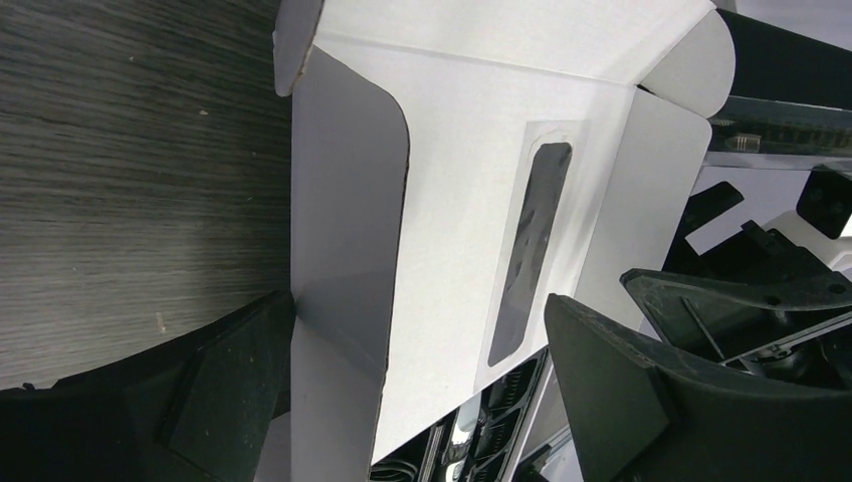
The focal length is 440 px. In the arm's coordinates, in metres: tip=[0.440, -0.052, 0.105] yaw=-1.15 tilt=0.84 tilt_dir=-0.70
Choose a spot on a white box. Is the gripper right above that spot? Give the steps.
White box: pixel (439, 85)
Going straight down, the gripper lands at: (288, 215)
Gap right in the picture ≈ 0.048 m
Gap up in the picture ≈ 0.058 m
Picture right, in the arm's axes = (cos(yaw), sin(yaw)) = (cos(-1.15), sin(-1.15)) = (0.408, -0.913)
Picture up, in the arm's axes = (-sin(yaw), cos(yaw)) = (0.913, 0.408)
Move = gap right * picture right + gap up * picture up = 0.048 * (0.408, -0.913) + 0.058 * (0.913, 0.408) = (0.073, -0.020) m
Target = tip + move = (0.440, -0.052) + (0.073, -0.020) = (0.513, -0.072) m
Length of the move = sqrt(0.073^2 + (-0.020)^2) = 0.076 m
Lined up (within 0.02 m)? 0.076 >= 0.02, so no
